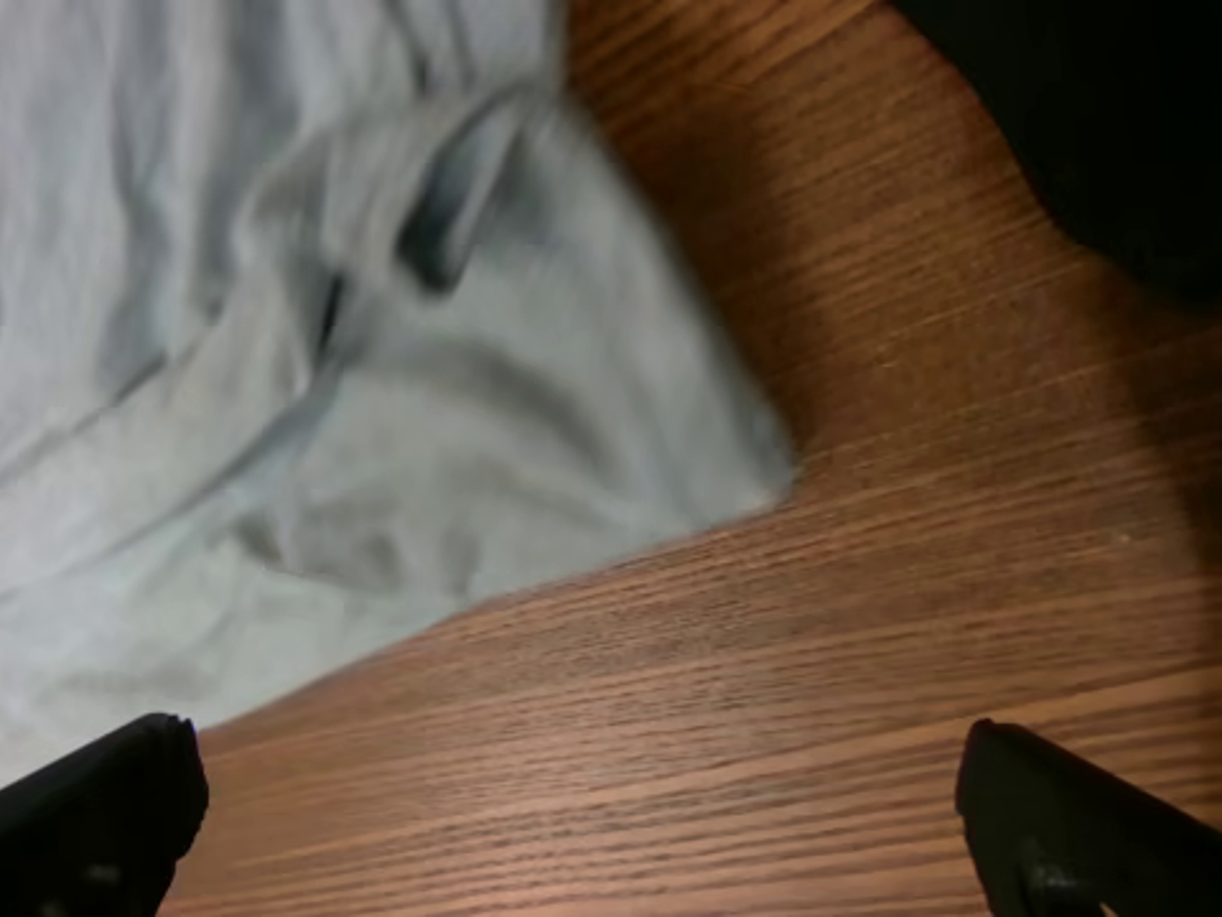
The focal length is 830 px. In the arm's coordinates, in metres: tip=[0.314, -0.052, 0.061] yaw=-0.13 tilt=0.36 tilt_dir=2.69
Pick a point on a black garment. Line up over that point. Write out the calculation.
Black garment: pixel (1195, 113)
Spot straight below the gripper: (707, 525)
Offset right in the picture ≈ 0.060 m
Offset up in the picture ≈ 0.072 m
Picture right, in the arm's axes = (cos(yaw), sin(yaw)) = (cos(-0.13), sin(-0.13)) = (0.992, -0.130)
Picture up, in the arm's axes = (-sin(yaw), cos(yaw)) = (0.130, 0.992)
Move = offset right × picture right + offset up × picture up = 0.060 × (0.992, -0.130) + 0.072 × (0.130, 0.992) = (0.069, 0.064) m
New position = tip + move = (0.314, -0.052) + (0.069, 0.064) = (0.383, 0.012) m
Length of the move = √(0.069² + 0.064²) = 0.094 m
Lined up before the move (within 0.02 m)? 0.094 ≥ 0.02, so no
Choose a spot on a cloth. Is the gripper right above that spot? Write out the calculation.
Cloth: pixel (258, 368)
Spot straight below the gripper: (707, 525)
Offset right in the picture ≈ -0.106 m
Offset up in the picture ≈ 0.022 m
Picture right, in the arm's axes = (cos(yaw), sin(yaw)) = (cos(-0.13), sin(-0.13)) = (0.992, -0.130)
Picture up, in the arm's axes = (-sin(yaw), cos(yaw)) = (0.130, 0.992)
Move = offset right × picture right + offset up × picture up = -0.106 × (0.992, -0.130) + 0.022 × (0.130, 0.992) = (-0.102, 0.036) m
New position = tip + move = (0.314, -0.052) + (-0.102, 0.036) = (0.212, -0.016) m
Length of the move = √((-0.102)² + 0.036²) = 0.108 m
Lined up (within 0.02 m)? 0.108 ≥ 0.02, so no
